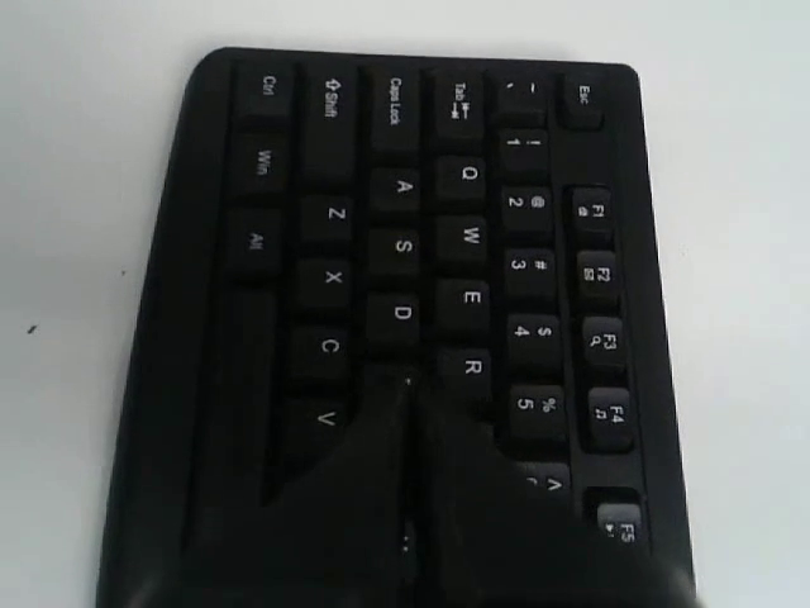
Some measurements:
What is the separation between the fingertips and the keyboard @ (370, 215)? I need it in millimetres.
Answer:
77
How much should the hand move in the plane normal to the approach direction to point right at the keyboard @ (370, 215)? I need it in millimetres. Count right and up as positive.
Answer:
(-10, 29)
